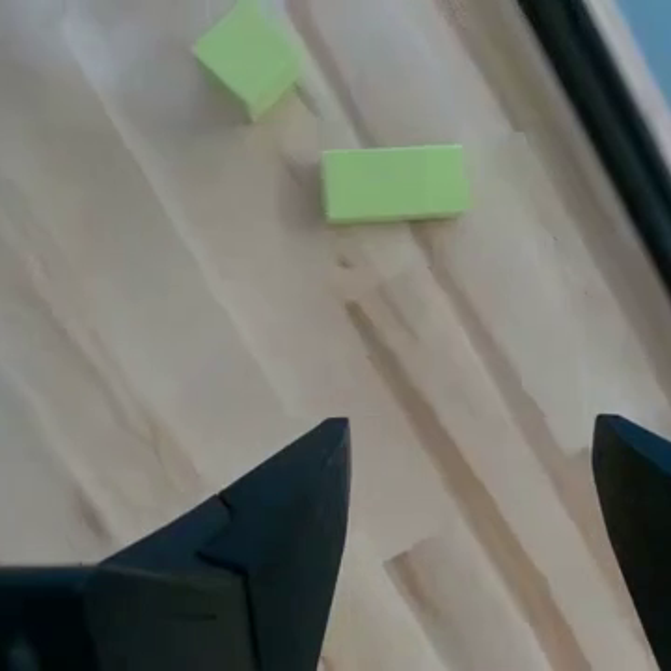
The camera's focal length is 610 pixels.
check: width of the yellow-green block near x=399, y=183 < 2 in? yes
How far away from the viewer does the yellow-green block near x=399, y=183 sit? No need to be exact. 10 in
